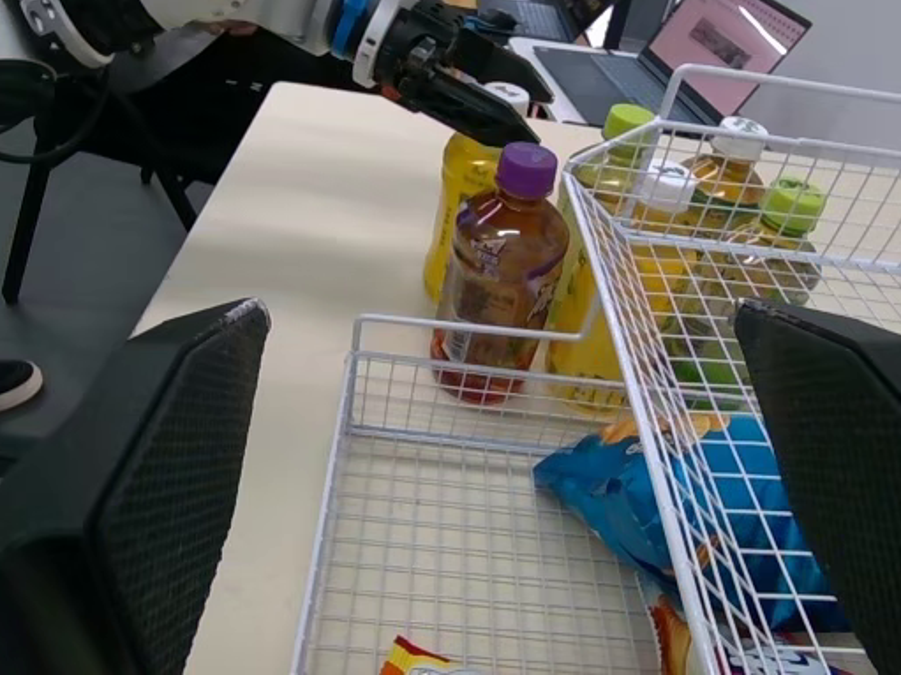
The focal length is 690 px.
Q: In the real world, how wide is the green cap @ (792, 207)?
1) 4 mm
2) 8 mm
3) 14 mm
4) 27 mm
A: 4
